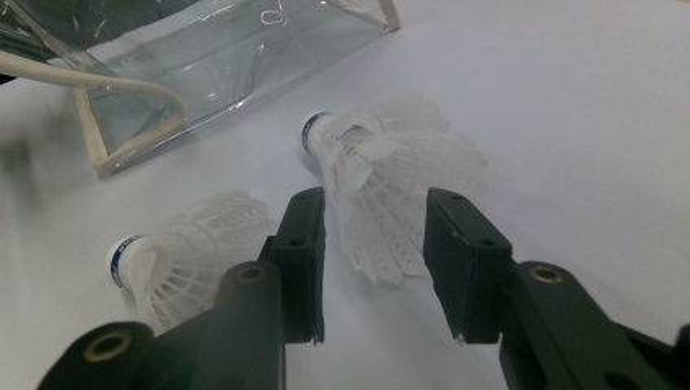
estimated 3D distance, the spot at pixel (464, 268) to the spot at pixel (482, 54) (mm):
209
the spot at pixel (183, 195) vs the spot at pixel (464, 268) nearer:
spot at pixel (464, 268)
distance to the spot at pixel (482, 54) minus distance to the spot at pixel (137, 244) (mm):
86
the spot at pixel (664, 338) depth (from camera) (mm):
114
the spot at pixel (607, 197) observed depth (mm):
151
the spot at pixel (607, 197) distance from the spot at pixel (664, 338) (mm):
59
